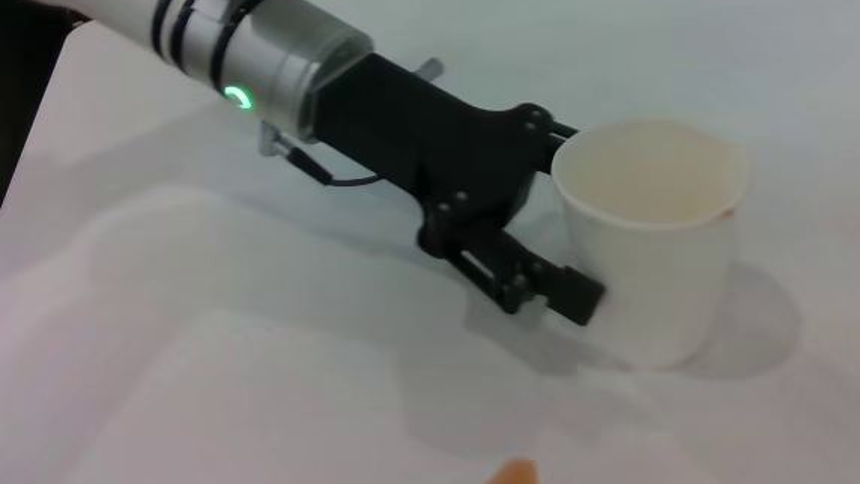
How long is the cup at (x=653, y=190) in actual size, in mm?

102 mm

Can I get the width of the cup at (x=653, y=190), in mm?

67 mm

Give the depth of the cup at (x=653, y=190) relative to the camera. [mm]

384 mm

